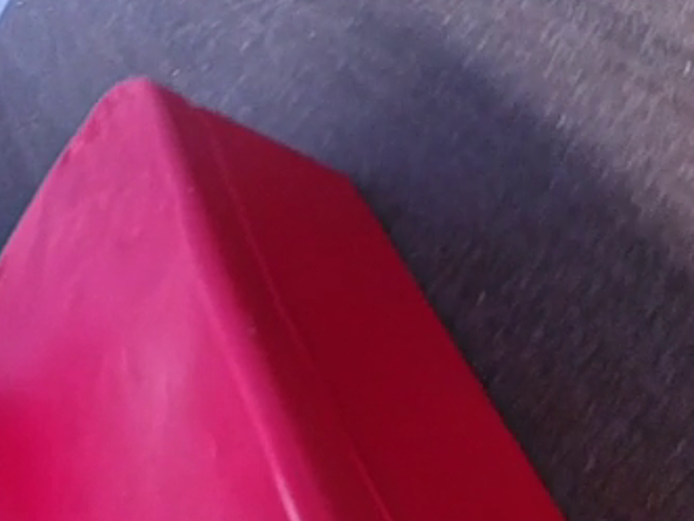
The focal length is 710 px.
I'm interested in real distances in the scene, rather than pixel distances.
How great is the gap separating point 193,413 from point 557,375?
0.07 meters

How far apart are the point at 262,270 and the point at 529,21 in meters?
0.10

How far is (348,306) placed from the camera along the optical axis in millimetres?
135

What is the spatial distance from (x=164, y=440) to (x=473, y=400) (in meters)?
0.06

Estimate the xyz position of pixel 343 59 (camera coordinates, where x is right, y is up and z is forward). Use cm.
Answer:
(-0.1, 6.0, 20.6)

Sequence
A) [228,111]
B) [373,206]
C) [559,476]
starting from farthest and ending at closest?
[228,111] → [373,206] → [559,476]

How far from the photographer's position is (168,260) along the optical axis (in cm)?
12.1

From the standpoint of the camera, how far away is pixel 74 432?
131 mm

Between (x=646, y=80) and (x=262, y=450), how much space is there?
0.11 m

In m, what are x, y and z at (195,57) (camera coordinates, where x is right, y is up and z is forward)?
(-0.059, 0.078, 0.263)

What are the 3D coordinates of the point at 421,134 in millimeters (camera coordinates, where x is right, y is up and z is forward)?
(19, 32, 179)

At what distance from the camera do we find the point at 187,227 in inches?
4.76

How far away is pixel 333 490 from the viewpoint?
9.1 centimetres

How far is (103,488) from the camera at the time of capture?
0.12 m

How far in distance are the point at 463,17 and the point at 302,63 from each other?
0.06 m

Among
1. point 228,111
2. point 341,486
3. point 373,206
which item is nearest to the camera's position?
point 341,486

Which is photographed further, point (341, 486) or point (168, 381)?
point (168, 381)

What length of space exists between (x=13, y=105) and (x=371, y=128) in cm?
29.6

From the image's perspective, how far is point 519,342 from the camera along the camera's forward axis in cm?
14.7

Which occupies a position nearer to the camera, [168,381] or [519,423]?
[168,381]

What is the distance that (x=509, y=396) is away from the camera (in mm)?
146

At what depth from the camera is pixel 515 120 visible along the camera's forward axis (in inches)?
6.36

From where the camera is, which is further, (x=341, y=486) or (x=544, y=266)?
(x=544, y=266)
